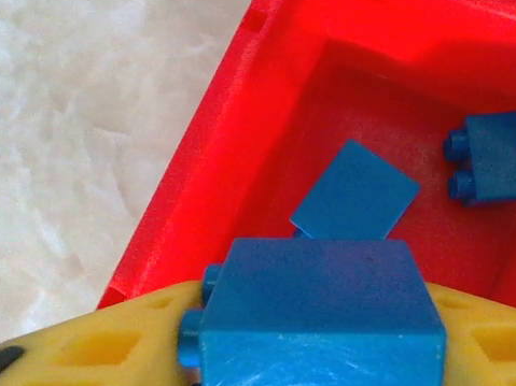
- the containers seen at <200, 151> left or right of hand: left
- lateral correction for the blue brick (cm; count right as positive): +0.2
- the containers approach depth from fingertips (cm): 3.9
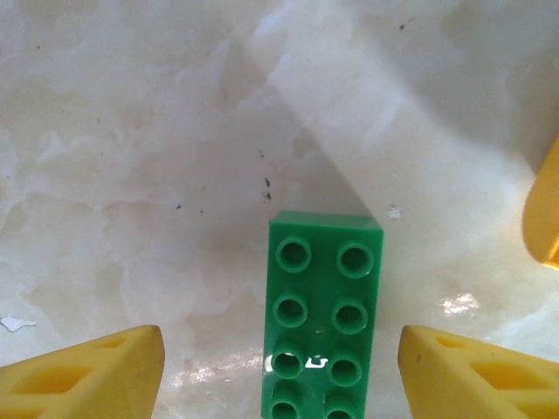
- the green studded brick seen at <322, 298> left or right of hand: right
